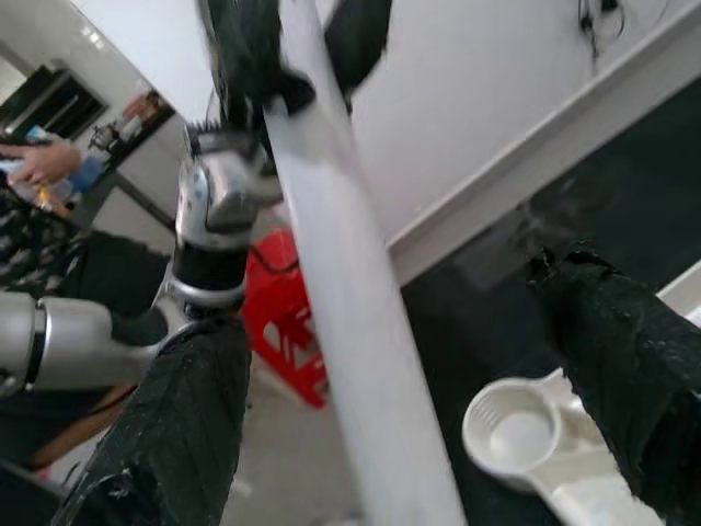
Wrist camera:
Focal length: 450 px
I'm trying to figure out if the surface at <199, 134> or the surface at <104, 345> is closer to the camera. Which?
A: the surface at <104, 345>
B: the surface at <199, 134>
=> B
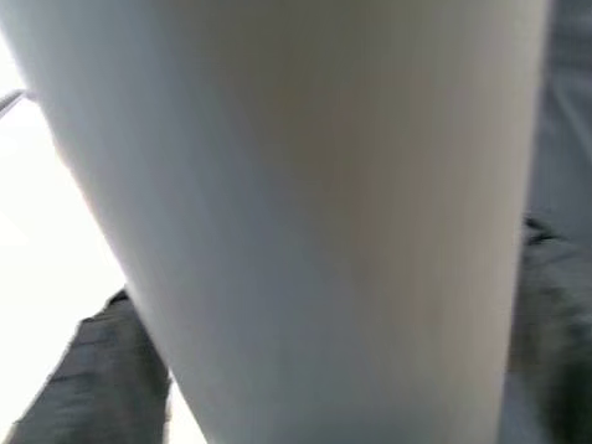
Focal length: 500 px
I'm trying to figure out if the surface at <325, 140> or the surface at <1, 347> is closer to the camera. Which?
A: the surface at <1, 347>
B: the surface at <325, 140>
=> B
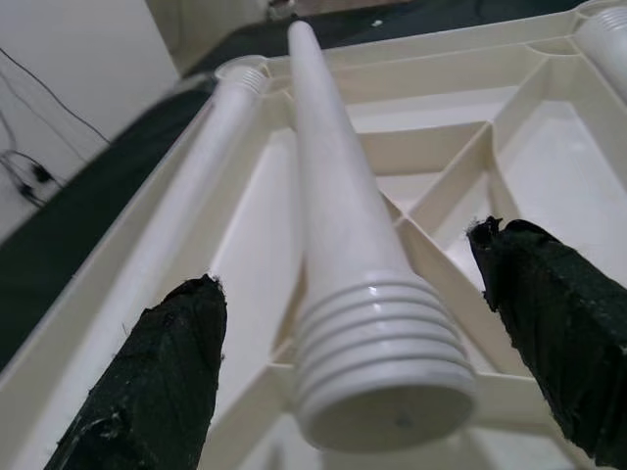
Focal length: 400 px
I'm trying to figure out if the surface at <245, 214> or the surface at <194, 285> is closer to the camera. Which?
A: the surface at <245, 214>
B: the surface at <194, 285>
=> B
